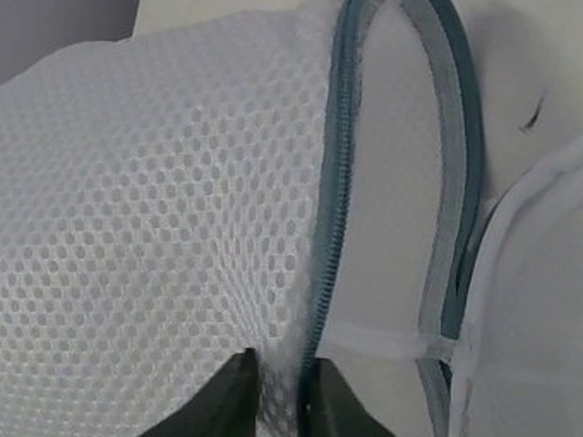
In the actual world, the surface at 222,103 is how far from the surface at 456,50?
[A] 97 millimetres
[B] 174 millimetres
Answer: A
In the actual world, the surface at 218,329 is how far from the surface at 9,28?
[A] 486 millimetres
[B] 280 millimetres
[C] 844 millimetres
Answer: B
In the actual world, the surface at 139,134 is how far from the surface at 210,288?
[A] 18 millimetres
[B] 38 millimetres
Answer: B
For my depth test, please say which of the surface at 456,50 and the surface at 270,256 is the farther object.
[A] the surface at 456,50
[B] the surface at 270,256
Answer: A
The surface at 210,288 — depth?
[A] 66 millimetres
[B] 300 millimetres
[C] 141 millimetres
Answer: C
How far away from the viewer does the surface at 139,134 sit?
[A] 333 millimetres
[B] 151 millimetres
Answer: B
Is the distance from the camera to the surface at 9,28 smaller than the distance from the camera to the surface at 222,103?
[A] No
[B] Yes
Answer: A
